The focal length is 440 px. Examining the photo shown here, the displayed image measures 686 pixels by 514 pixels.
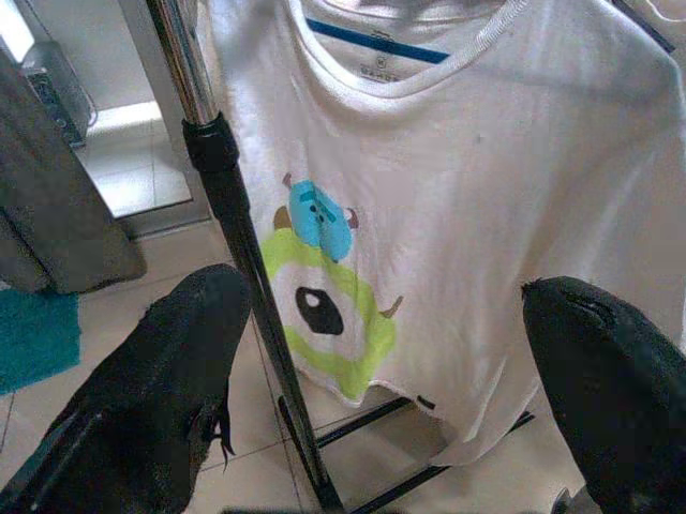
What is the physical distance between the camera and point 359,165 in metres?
0.398

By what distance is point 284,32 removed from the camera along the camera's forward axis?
0.336 meters

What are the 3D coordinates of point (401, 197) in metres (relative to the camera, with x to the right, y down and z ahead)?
(0.050, -0.055, 0.402)

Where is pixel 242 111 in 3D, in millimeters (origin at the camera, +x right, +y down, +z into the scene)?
(-98, -136, 408)

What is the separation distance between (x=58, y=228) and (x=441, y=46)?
0.922 meters

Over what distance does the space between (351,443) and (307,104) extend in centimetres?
68.6

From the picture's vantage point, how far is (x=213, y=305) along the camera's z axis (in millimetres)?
83

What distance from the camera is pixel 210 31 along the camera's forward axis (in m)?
0.358

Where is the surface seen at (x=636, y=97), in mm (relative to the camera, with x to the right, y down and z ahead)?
(162, -90, 243)

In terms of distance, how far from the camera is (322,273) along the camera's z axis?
55.0cm

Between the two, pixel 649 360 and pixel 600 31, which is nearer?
pixel 649 360

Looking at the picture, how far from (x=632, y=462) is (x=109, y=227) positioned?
1.065m

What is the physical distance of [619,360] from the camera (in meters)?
0.072

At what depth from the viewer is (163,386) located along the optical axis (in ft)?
0.214

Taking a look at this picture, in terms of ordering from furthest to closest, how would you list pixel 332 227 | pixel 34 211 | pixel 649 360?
pixel 34 211 → pixel 332 227 → pixel 649 360

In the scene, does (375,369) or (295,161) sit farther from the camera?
(375,369)

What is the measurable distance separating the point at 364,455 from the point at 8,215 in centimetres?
86.1

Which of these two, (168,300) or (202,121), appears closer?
(168,300)

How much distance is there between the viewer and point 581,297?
0.083 meters

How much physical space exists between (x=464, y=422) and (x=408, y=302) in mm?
232

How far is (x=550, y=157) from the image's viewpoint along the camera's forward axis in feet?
0.997

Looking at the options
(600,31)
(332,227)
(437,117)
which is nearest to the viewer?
(600,31)

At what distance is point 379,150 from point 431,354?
0.295 meters
